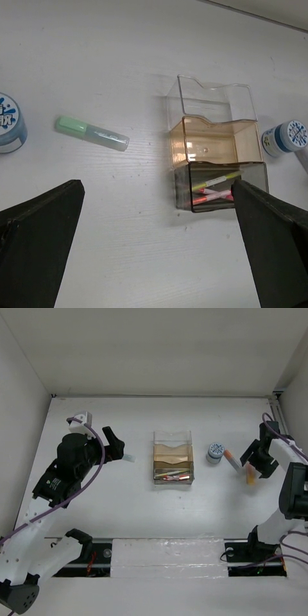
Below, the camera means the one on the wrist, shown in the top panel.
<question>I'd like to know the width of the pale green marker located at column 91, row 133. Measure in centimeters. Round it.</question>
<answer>roughly 3 cm</answer>
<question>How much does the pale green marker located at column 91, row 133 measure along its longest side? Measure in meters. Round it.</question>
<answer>I'd say 0.12 m.</answer>
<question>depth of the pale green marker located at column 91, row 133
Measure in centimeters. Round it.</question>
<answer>About 41 cm from the camera.</answer>
